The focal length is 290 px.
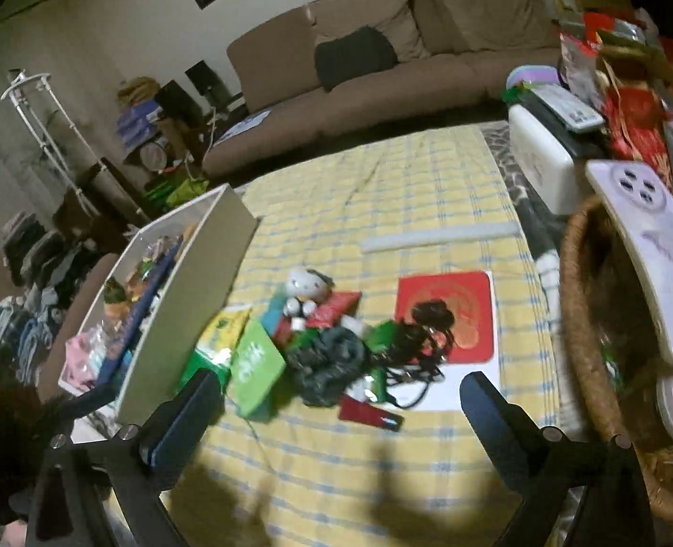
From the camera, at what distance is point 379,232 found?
0.380 m

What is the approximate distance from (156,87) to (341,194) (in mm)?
2073

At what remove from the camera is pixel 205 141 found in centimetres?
125.4

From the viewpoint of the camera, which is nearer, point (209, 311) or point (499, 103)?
point (209, 311)

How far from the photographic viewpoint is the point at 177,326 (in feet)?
1.075

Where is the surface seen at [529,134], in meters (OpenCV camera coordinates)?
(0.231, -0.171, 0.268)

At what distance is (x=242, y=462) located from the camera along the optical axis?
24.2cm

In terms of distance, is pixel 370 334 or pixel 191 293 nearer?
pixel 370 334

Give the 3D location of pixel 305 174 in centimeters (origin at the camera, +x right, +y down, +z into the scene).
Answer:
(-6.5, -21.0, 59.1)

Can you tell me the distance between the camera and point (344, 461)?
0.213 metres

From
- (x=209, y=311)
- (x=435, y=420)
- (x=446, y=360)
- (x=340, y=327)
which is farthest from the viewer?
(x=209, y=311)

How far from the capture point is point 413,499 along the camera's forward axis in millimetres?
170

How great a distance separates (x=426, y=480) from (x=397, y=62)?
1473 millimetres

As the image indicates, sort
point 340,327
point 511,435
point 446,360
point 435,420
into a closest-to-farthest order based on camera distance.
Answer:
point 511,435
point 435,420
point 446,360
point 340,327

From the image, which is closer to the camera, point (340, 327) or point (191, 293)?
point (340, 327)

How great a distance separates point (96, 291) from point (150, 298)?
90.8cm

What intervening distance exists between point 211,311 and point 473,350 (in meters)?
0.339

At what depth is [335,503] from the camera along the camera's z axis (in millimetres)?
188

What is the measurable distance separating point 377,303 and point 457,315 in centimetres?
8.8

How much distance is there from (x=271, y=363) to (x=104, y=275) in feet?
3.672

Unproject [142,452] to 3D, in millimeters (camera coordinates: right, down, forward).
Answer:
(-54, 48, 56)

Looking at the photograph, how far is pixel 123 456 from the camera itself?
52 millimetres

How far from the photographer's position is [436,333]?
0.250 meters
